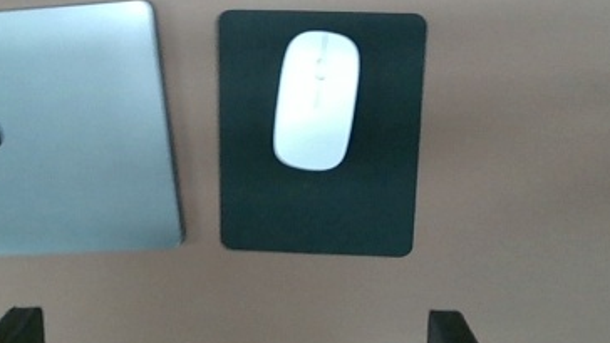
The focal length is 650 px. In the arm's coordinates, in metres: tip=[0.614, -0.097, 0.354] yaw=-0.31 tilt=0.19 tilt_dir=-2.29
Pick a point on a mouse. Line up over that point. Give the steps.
Mouse: at (319, 69)
Spot straight below the gripper: (300, 40)
Gap right in the picture ≈ 0.015 m
Gap up in the picture ≈ -0.023 m
Picture right, in the arm's axes = (cos(yaw), sin(yaw)) = (cos(-0.31), sin(-0.31)) = (0.952, -0.305)
Picture up, in the arm's axes = (-sin(yaw), cos(yaw)) = (0.305, 0.952)
Move = gap right · picture right + gap up · picture up = 0.015 · (0.952, -0.305) + (-0.023) · (0.305, 0.952) = (0.007, -0.026) m
New position = tip + move = (0.614, -0.097) + (0.007, -0.026) = (0.621, -0.123) m
Distance to move = √(0.007² + (-0.026)²) = 0.027 m
Lined up to begin with (within 0.02 m)? 0.027 ≥ 0.02, so no
